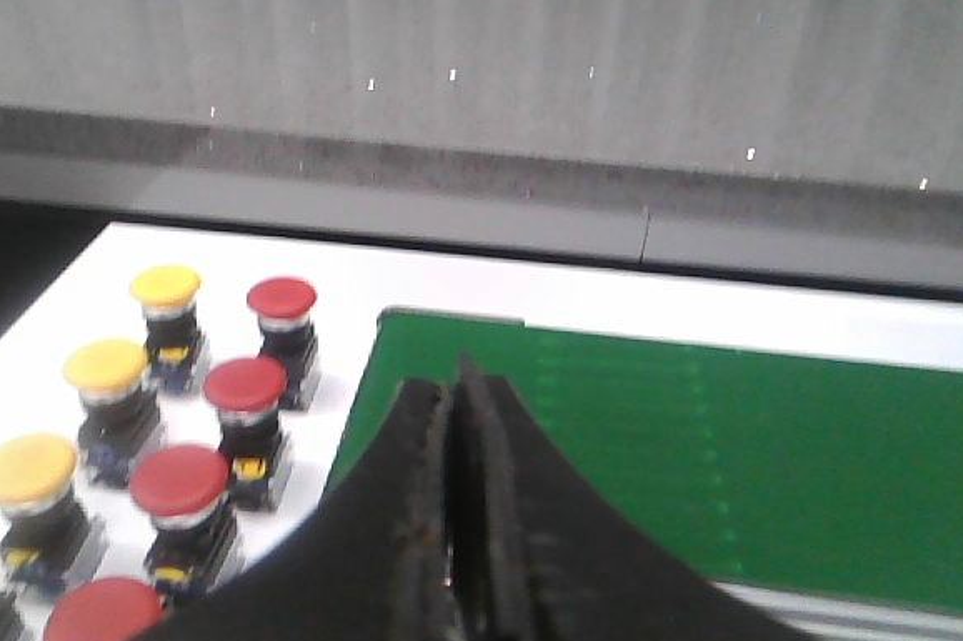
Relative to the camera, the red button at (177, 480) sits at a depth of 34.3 centimeters.
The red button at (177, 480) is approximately 3.9 centimeters in width.
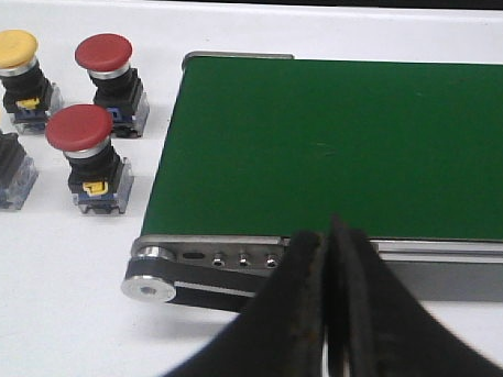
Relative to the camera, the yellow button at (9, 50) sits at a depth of 37.6 centimeters.
